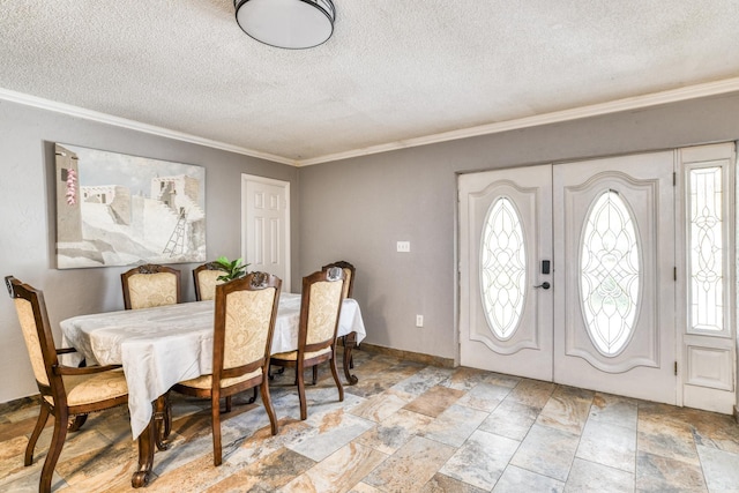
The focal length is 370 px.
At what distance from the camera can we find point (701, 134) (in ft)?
8.75

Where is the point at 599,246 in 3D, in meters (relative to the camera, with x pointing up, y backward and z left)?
(0.00, -3.09, -1.90)

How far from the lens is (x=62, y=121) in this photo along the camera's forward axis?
2.98 meters

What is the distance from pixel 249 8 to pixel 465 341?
10.8 ft

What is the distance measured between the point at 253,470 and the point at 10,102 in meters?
3.11

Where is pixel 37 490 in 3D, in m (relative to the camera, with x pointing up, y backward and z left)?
(-1.23, -1.89, 1.68)

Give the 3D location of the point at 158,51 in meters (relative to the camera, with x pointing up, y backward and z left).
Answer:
(1.11, -2.12, 1.20)

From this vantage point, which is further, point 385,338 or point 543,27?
point 385,338

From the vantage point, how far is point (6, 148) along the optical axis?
8.95 ft

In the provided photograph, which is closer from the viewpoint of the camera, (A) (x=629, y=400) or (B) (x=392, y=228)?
(A) (x=629, y=400)

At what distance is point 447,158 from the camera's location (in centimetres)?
380

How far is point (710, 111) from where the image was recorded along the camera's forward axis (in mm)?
2643

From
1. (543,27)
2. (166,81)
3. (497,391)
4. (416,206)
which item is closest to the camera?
(543,27)

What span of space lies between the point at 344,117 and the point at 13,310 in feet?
9.70

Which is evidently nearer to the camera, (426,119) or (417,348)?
(426,119)

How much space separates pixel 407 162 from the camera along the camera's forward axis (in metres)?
4.08

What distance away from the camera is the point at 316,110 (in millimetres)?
3096

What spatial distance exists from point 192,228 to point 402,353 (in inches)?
102

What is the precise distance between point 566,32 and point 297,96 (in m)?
1.78

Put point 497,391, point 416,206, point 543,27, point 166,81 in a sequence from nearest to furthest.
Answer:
point 543,27 → point 166,81 → point 497,391 → point 416,206

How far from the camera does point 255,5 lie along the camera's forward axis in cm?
162

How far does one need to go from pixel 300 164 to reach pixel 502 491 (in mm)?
4183

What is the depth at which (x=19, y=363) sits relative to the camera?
283 centimetres
